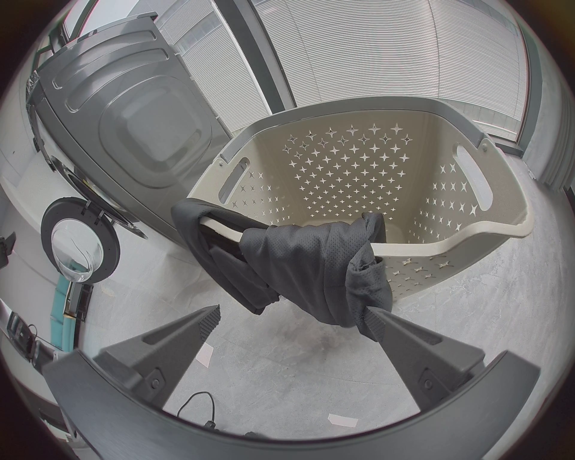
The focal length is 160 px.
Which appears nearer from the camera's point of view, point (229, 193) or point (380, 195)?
point (229, 193)

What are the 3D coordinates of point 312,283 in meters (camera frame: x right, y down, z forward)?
(0.021, 0.046, 0.128)

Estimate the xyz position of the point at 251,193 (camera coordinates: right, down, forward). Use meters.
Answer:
(-0.076, -0.075, 0.312)

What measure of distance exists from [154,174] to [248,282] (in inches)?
12.66

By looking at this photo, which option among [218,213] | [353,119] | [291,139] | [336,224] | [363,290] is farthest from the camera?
[291,139]

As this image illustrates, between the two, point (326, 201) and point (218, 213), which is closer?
point (218, 213)

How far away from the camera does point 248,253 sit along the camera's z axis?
147 mm

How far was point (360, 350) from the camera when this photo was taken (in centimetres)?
28.6

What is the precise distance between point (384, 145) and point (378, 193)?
0.13 metres

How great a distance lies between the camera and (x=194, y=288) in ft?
1.82

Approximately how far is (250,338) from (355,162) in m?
0.53

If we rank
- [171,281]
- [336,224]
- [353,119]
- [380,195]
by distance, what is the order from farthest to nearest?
[171,281] > [380,195] > [353,119] > [336,224]

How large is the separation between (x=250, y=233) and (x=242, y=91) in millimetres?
837

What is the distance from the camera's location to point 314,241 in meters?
0.12

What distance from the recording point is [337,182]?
0.36 m

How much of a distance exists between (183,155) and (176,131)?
6.6 centimetres

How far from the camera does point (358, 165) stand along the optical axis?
301 mm

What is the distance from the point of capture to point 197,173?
376 millimetres

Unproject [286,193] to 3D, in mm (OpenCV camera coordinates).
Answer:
(-5, -97, 408)

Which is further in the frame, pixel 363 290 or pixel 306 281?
pixel 306 281

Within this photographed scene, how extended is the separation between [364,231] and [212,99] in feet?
3.30

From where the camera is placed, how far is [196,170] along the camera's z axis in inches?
14.61

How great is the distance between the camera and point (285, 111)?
0.25 metres
